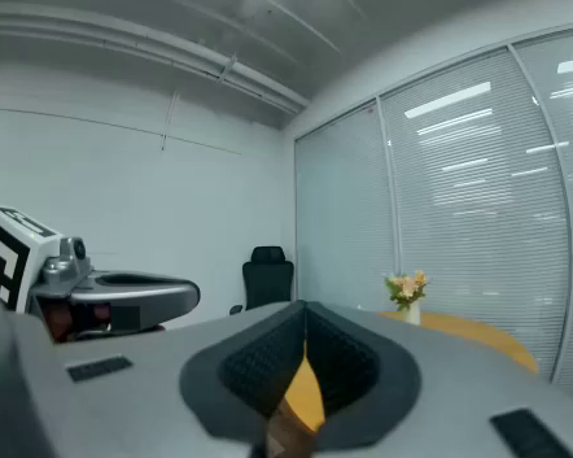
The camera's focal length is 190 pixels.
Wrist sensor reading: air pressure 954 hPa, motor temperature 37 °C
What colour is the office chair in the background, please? The office chair is black.
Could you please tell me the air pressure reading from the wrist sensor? 954 hPa
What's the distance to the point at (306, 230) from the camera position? I'd say 6.7 feet.
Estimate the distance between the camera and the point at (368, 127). 4.8 feet.
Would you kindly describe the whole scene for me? This looks like an indoor office or meeting room with plain walls and large glass panels backed by blinds. An office chair stands near the corner, and a vase of flowers sits on a table to the right. Gripper parts fill the lower foreground, and another device with a patterned marker is at the left.
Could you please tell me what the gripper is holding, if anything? Nothing that can be clearly seen
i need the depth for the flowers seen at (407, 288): Looks like 2.4 feet.
